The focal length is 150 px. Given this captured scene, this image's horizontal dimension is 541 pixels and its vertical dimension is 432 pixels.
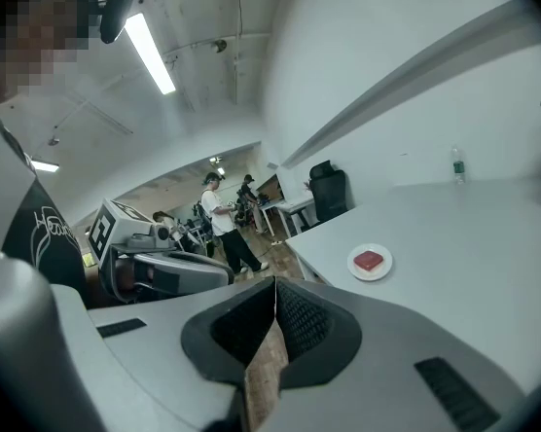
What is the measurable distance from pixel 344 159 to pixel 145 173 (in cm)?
354.0

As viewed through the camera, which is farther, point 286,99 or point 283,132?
point 283,132

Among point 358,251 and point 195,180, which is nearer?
point 358,251

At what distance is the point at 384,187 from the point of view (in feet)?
3.46

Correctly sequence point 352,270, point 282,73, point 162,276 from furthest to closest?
point 282,73
point 352,270
point 162,276

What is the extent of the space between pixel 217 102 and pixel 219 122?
0.49 m

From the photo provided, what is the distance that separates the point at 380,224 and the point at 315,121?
52.46 inches

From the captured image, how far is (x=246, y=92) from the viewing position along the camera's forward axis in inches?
95.08

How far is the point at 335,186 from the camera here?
5.051ft

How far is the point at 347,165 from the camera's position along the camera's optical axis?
4.551ft

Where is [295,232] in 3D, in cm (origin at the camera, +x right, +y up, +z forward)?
(48.8, -31.9, 287.0)

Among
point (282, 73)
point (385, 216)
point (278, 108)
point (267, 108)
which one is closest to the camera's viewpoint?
point (385, 216)

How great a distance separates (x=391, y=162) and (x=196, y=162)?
121.73 inches

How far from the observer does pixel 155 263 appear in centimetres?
12.2

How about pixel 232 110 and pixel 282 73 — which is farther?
pixel 232 110

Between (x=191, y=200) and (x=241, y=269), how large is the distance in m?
3.99

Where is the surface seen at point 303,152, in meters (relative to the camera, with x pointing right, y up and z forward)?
(0.502, 0.990, 2.133)

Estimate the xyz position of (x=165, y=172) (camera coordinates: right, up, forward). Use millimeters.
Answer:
(-2092, 841, 2537)

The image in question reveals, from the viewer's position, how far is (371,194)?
123.4 cm

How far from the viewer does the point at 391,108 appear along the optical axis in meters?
0.69

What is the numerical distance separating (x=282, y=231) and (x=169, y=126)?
340.0cm

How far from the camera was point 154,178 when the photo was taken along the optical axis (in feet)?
8.19

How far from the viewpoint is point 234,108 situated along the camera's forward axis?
2.65 meters
